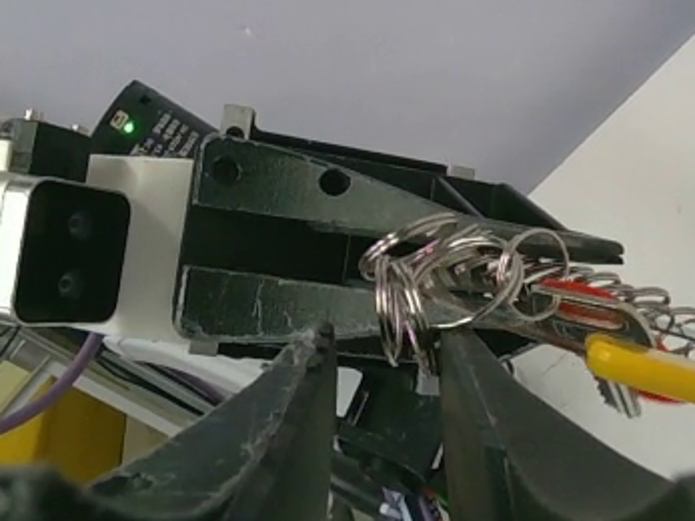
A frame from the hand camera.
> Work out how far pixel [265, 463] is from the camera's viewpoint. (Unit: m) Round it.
About 0.08 m.
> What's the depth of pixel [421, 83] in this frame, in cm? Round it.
Depth: 78 cm.
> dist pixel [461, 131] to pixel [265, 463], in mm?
They're about 762 mm apart.
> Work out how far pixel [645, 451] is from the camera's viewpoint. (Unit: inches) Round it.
Approximately 21 in.
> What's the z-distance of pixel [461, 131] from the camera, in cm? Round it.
82 cm.
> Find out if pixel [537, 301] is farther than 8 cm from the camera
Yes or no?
Yes.
